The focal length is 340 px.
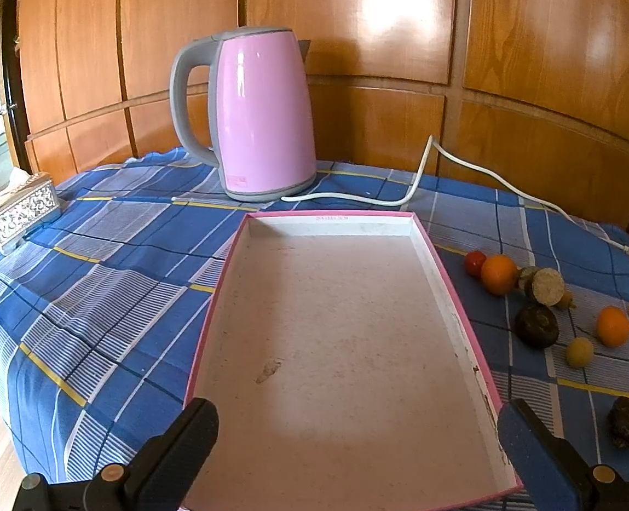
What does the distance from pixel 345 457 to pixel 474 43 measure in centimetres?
55.8

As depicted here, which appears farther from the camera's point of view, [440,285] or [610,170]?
[610,170]

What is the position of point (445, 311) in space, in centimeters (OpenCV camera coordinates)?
(10.8, 4.5, 25.9)

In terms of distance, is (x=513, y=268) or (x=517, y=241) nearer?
(x=513, y=268)

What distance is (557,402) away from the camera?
18.8 centimetres

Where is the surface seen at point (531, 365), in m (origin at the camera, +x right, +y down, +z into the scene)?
(0.176, 0.086, 0.223)

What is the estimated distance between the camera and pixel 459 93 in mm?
467

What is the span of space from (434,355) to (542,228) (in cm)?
30.5

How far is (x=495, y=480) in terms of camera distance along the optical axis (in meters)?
0.145

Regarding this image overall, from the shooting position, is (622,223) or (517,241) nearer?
(517,241)

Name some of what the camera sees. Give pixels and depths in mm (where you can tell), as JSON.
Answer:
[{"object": "silver tissue box", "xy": [21, 213]}, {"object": "pink kettle", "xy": [261, 112], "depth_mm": 406}, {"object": "shallow pink-edged tray", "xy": [437, 270], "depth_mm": 285}]

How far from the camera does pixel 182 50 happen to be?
1.177 ft

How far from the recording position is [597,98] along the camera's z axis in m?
0.350

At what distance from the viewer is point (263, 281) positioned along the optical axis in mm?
311

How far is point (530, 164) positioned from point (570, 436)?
452 millimetres

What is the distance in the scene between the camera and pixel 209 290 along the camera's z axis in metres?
0.310

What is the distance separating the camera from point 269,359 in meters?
0.237

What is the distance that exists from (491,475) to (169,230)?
0.443 meters
